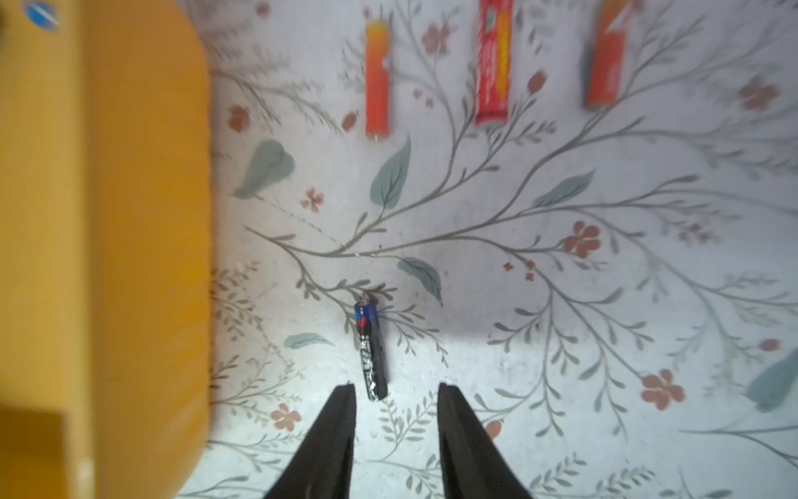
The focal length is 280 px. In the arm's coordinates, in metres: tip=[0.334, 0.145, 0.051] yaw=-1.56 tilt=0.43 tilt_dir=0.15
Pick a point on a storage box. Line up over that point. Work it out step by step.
Storage box: at (129, 216)
Spot straight below the gripper: (402, 352)
Error right in the image ≈ -0.083 m
Error up in the image ≈ 0.058 m
Image right, in the arm's axes = (cos(yaw), sin(yaw)) = (cos(-1.56), sin(-1.56)) = (0.011, -1.000)
Image up, in the arm's axes = (-sin(yaw), cos(yaw)) = (1.000, 0.011)
Move = error right * image right + error up * image up = -0.083 * (0.011, -1.000) + 0.058 * (1.000, 0.011) = (0.057, 0.084) m
Goal = tip + move = (0.334, 0.145) + (0.057, 0.084) = (0.391, 0.229) m
Length of the move = sqrt(0.057^2 + 0.084^2) = 0.102 m
Lined up already (within 0.02 m)? 0.102 >= 0.02, so no
